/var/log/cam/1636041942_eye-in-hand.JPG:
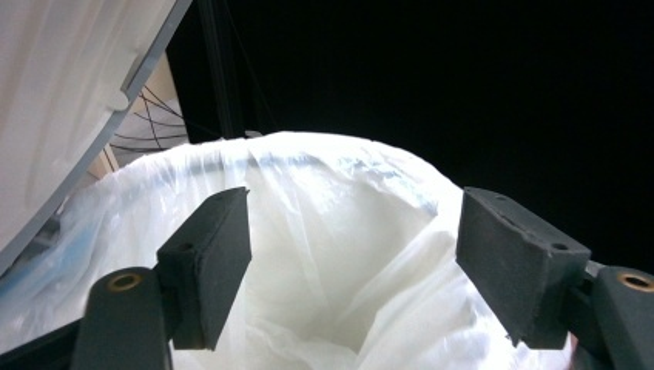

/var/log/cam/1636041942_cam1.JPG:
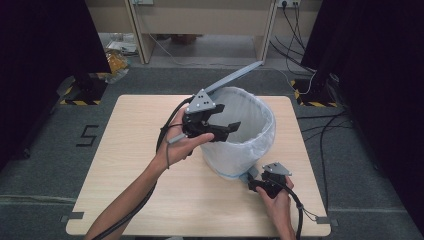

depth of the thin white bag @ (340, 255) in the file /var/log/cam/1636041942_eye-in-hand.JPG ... 26 centimeters
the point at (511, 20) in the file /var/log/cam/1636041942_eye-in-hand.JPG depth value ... 68 centimeters
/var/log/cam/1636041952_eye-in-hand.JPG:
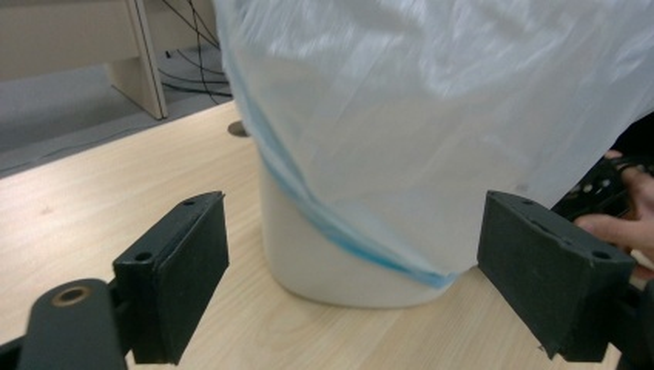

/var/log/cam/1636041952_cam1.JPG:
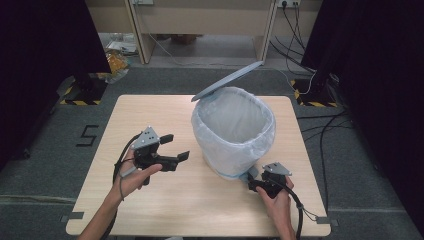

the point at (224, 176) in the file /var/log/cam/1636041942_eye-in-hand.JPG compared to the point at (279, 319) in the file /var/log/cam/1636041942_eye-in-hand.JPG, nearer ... The point at (224, 176) in the file /var/log/cam/1636041942_eye-in-hand.JPG
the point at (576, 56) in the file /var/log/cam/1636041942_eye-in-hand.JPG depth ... 63 centimeters
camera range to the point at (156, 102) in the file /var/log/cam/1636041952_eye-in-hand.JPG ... 168 centimeters
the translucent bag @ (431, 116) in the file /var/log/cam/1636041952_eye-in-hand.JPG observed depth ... 14 centimeters
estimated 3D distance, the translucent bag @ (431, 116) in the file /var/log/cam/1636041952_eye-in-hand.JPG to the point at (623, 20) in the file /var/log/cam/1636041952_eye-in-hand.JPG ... 8 centimeters
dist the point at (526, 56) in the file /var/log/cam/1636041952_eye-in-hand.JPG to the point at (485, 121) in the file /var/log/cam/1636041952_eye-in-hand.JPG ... 3 centimeters
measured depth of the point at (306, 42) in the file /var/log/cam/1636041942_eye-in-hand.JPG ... 111 centimeters
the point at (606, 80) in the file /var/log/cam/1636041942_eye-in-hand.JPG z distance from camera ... 62 centimeters
